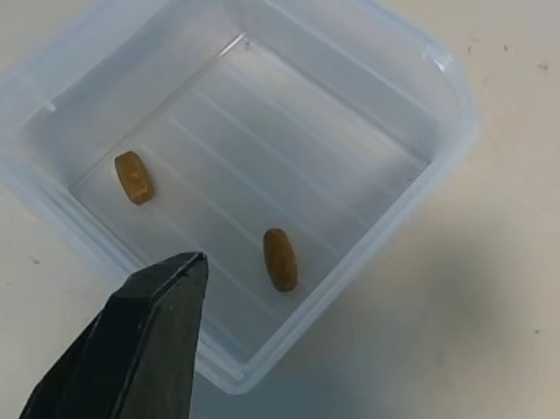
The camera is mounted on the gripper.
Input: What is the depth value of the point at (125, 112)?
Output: Approx. 23 centimetres.
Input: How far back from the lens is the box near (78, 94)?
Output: Approx. 21 centimetres.
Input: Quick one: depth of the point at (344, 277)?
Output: Approx. 18 centimetres.
